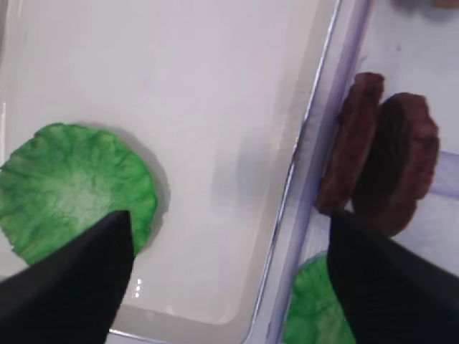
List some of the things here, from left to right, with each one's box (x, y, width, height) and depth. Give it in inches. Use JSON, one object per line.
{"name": "green lettuce leaf", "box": [0, 123, 158, 141], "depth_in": 10.6}
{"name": "clear plastic tray", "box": [0, 0, 336, 344], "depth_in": 10.8}
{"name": "clear plastic tray", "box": [269, 0, 190, 343], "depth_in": 10.3}
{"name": "green lettuce leaf", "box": [283, 256, 73, 88], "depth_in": 10.7}
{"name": "brown object", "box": [316, 73, 68, 141], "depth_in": 7.4}
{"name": "brown object", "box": [352, 93, 88, 143], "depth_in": 7.4}

